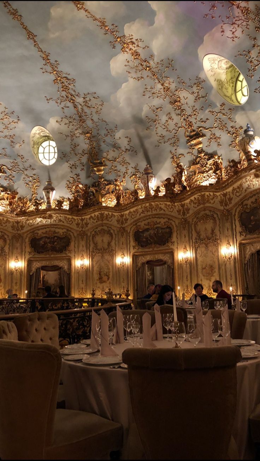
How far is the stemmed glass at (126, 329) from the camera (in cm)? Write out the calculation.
Edge pixels: (126, 315), (126, 340)
Physical size ≈ 26.1 cm
Apparent size = 340 - 315 = 25 px
Focal length ≈ 380 px
Depth = focal length × physical size / apparent size = 380 × 26.1 / 25 = 396.7 cm
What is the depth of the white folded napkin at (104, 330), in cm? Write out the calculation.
Edge pixels: (101, 309), (112, 356)
Physical size ≈ 40.7 cm
Apparent size = √((112 - 101)² + (356 - 309)²) = 48 px
Depth = focal length × physical size / apparent size = 380 × 40.7 / 48 = 322.2 cm
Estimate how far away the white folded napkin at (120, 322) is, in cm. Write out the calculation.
Edge pixels: (118, 306), (120, 343)
Physical size ≈ 38.6 cm
Apparent size = √((120 - 118)² + (343 - 306)²) = 37 px
Depth = focal length × physical size / apparent size = 380 × 38.6 / 37 = 396.4 cm
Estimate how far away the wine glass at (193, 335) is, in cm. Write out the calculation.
Edge pixels: (195, 324), (194, 346)
Physical size ≈ 16.8 cm
Apparent size = √((195 - 194)² + (346 - 324)²) = 22 px
Depth = focal length × physical size / apparent size = 380 × 16.8 / 22 = 290.2 cm
